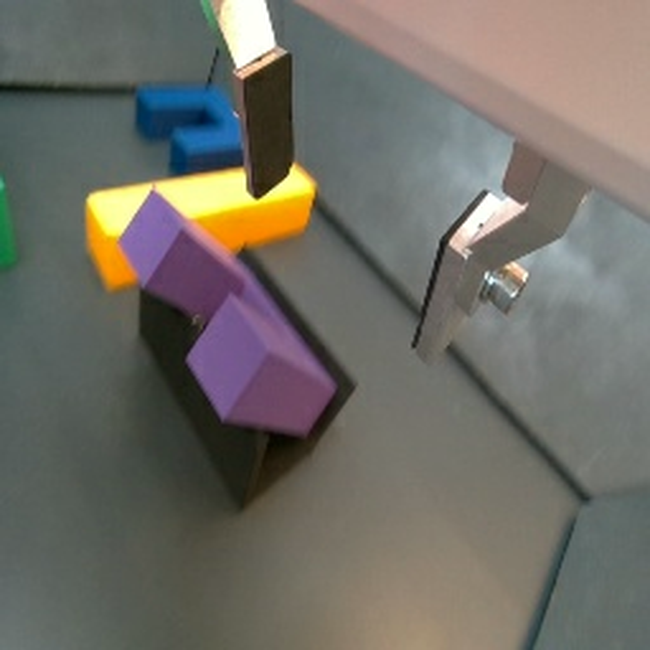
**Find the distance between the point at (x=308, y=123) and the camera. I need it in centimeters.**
Around 47.1 cm.

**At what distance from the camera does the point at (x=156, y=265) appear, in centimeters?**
About 19.5 cm from the camera.

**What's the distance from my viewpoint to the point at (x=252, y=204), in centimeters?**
Close to 34.2 cm.

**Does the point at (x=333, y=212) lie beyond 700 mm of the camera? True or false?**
False

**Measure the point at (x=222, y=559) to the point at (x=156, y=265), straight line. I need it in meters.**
My estimate is 0.118 m.

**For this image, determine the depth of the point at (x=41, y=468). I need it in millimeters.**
Approximately 201 mm.

